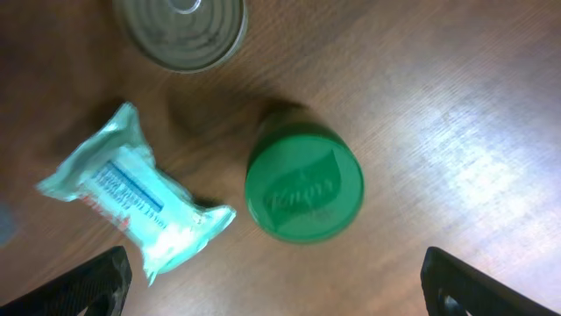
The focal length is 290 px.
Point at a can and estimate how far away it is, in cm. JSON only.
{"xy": [186, 33], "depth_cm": 17.4}
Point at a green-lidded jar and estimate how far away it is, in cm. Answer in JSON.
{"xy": [304, 181], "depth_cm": 15.2}
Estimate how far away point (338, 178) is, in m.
0.152
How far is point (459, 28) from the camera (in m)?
0.204
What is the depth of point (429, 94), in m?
0.220
